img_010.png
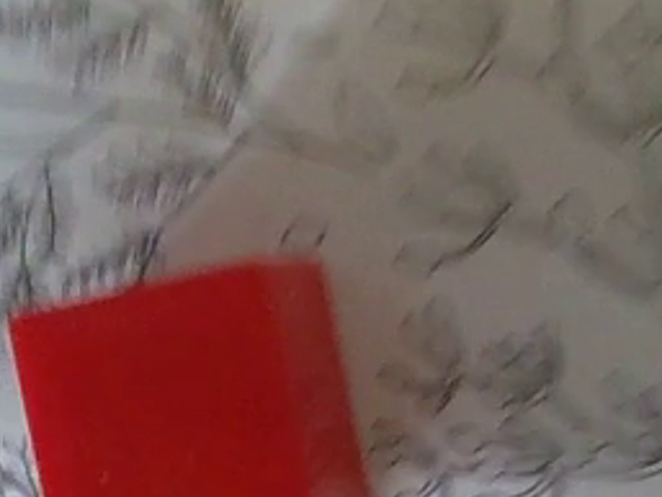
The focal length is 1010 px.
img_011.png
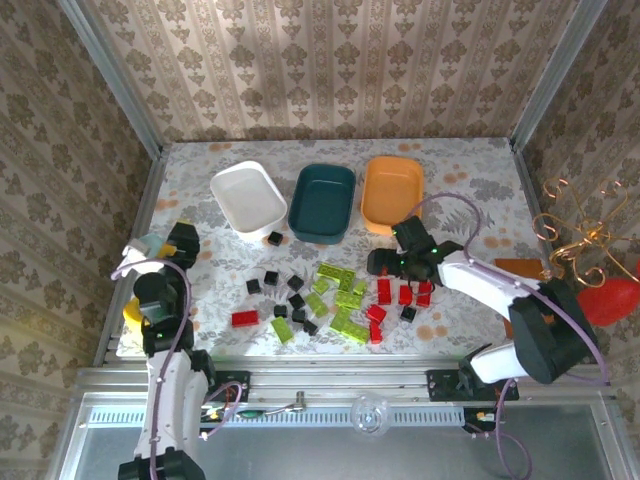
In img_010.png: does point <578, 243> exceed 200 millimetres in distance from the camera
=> no
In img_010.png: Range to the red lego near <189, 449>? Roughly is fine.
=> 110 millimetres
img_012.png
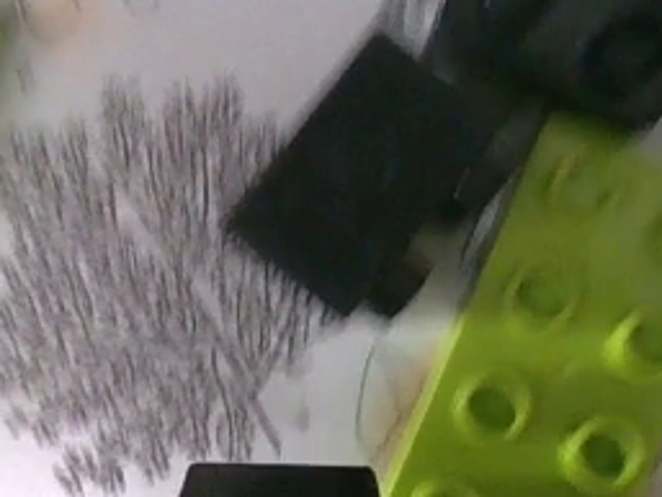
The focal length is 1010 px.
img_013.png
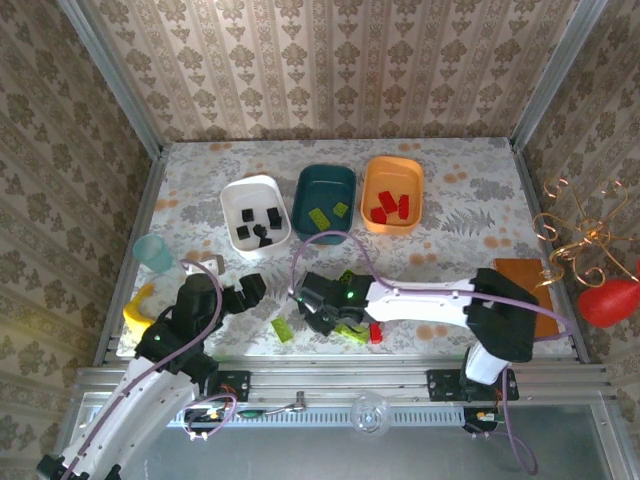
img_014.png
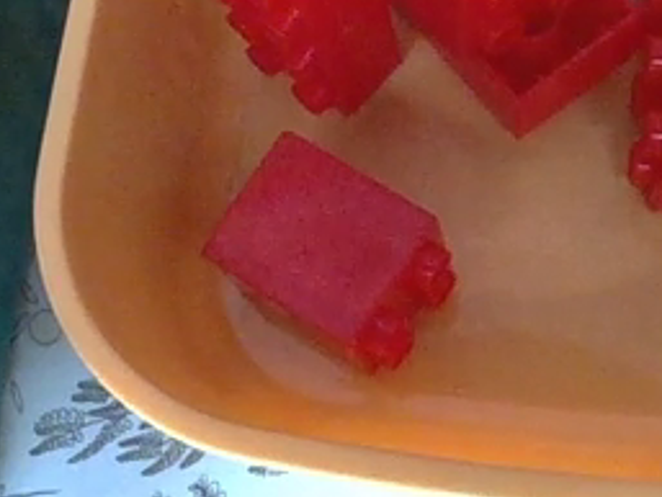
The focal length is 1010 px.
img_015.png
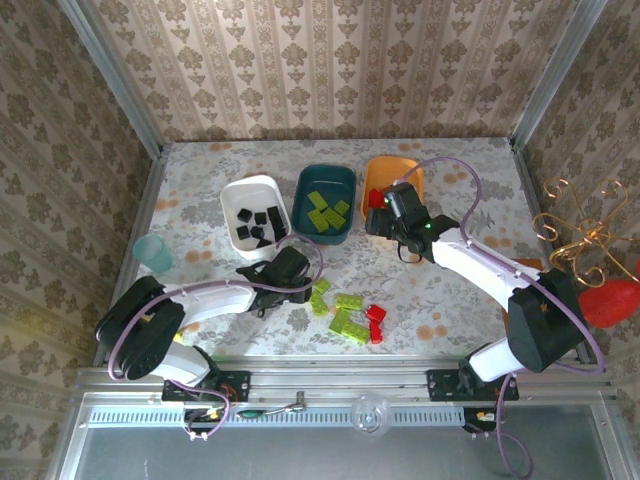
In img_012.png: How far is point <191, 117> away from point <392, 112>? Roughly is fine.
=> 42 millimetres
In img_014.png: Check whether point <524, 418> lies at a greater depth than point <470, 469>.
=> yes
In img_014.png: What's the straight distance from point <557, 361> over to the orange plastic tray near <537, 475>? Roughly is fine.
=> 68 millimetres
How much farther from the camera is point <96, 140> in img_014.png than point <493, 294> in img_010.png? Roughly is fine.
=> 60 millimetres
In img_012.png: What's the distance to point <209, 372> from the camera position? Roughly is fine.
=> 148 millimetres
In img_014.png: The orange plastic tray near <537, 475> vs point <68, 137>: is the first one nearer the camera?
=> yes
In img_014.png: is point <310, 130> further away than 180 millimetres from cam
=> yes
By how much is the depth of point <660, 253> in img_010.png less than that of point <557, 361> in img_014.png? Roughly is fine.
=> 91 millimetres
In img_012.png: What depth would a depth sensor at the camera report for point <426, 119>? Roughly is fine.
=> 119 millimetres
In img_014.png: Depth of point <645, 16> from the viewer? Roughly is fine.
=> 217 millimetres
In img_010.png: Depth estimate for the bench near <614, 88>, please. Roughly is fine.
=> 130 millimetres
